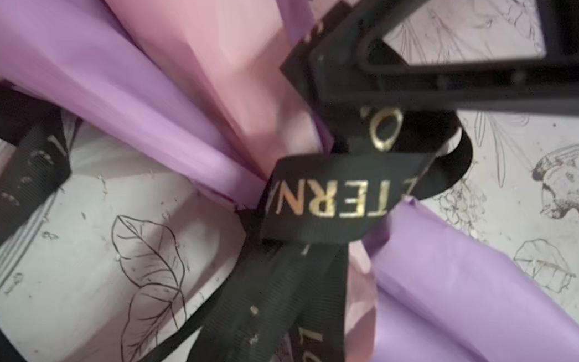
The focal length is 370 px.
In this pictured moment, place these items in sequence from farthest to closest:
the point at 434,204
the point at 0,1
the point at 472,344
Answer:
the point at 434,204, the point at 472,344, the point at 0,1

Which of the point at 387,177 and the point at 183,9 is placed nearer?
the point at 387,177

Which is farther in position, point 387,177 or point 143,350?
point 143,350

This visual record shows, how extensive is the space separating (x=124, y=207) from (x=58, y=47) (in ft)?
0.226

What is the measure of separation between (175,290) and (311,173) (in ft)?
0.280

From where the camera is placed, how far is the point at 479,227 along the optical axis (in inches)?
10.38

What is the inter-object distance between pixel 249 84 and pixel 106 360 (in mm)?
118

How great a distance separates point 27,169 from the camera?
134 mm

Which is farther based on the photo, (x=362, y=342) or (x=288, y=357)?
(x=288, y=357)

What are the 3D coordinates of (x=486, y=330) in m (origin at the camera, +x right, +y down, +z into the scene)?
(0.074, 0.055, 0.159)

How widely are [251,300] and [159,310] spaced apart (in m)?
0.059

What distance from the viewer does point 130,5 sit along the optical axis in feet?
0.469

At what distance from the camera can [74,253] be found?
14.5 centimetres

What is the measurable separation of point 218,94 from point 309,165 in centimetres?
5.3

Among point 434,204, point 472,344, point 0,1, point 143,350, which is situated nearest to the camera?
point 0,1

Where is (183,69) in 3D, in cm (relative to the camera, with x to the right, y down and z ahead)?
(-4.3, -4.1, 14.9)

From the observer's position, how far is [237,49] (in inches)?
5.66

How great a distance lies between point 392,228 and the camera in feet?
0.517

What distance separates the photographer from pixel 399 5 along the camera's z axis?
4.41 inches

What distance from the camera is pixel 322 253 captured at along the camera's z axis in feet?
0.396

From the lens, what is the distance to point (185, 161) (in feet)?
0.455

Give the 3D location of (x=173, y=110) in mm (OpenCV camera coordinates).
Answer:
(-47, -26, 146)

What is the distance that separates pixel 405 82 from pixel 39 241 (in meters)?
0.147
